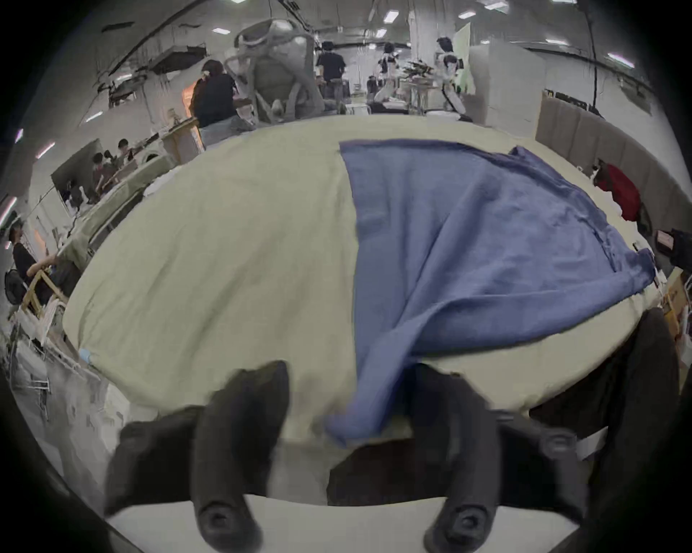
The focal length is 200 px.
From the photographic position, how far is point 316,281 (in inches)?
6.32

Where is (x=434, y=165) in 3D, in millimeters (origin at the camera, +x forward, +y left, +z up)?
(286, -144, 184)

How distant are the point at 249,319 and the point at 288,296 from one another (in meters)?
0.035

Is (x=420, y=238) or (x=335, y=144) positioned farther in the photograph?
(x=335, y=144)

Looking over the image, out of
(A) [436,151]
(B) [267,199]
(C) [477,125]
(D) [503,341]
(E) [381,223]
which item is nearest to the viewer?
(D) [503,341]

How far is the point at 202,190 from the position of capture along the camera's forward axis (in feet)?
1.138

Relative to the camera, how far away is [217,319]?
0.144 meters

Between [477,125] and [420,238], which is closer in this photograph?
[420,238]

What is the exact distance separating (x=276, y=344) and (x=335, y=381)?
4.7cm

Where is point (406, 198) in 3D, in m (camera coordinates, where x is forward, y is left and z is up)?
(0.223, -0.070, 0.092)

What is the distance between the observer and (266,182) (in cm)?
30.4

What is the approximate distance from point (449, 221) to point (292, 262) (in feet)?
0.511

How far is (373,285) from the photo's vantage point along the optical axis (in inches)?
5.96

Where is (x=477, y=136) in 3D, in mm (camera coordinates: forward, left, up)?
(514, -462, 495)

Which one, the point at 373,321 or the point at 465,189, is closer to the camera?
the point at 373,321

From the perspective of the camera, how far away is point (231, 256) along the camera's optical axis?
0.191 metres

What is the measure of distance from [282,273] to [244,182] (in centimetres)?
26.7

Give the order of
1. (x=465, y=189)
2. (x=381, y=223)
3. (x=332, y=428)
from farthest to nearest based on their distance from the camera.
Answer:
1. (x=465, y=189)
2. (x=381, y=223)
3. (x=332, y=428)

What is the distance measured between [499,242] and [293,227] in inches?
8.57

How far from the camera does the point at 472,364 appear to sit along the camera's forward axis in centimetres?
11.2

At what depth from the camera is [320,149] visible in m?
0.402

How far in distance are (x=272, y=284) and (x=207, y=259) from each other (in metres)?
0.103

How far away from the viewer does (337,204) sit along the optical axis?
9.07 inches
